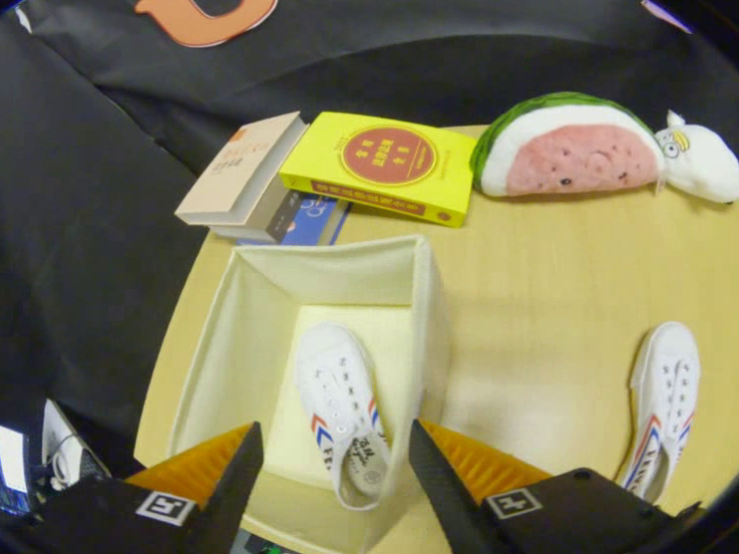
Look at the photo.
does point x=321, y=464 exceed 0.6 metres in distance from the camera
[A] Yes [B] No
B
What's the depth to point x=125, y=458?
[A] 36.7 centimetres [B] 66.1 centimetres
B
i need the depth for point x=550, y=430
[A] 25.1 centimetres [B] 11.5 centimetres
A
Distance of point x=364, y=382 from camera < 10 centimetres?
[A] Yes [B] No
B
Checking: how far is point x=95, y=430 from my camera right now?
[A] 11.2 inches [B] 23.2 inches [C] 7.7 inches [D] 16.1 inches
B
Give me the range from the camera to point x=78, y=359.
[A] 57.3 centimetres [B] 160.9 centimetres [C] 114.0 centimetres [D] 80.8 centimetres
A
